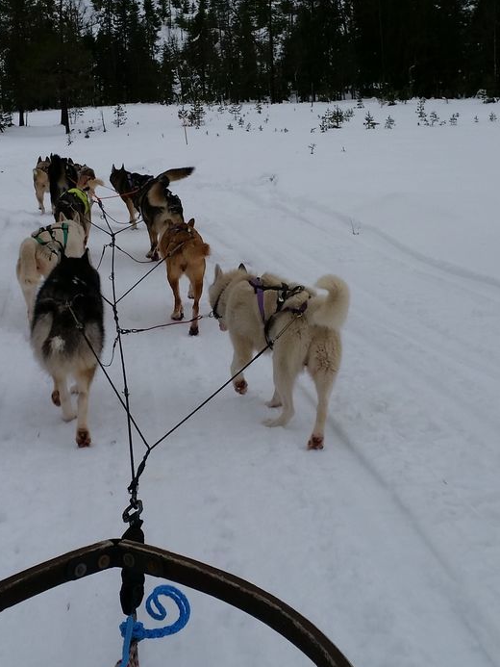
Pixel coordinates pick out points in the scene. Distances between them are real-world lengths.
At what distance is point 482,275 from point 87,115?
3381 cm

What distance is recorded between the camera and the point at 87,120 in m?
35.4

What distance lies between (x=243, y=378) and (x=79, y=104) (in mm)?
37228

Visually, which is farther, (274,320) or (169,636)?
(274,320)

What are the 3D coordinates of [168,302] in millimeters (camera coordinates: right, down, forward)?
(-946, -359, 7512)

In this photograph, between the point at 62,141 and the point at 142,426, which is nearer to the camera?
the point at 142,426

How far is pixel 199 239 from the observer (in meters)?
6.76

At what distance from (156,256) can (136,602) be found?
308 inches

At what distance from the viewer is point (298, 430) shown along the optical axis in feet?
15.0

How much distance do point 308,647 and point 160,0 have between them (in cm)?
7699

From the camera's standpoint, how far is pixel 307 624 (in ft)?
5.66

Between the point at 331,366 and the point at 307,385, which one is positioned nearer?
the point at 331,366

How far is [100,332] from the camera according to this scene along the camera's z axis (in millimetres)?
4643

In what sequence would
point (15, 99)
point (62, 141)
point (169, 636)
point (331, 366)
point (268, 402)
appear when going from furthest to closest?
1. point (15, 99)
2. point (62, 141)
3. point (268, 402)
4. point (331, 366)
5. point (169, 636)

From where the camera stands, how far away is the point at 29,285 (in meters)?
6.48

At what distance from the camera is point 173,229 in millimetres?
6886

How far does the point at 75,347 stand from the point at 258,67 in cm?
4711

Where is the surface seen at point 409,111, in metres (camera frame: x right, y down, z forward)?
(6.47, -9.15, 27.35)

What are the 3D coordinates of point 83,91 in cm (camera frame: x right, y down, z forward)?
(-936, -1352, 3567)

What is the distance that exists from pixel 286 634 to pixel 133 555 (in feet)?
1.43

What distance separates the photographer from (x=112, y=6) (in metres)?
52.9

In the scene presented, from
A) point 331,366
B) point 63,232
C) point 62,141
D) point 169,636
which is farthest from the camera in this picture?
point 62,141

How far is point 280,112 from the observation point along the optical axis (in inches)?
1223
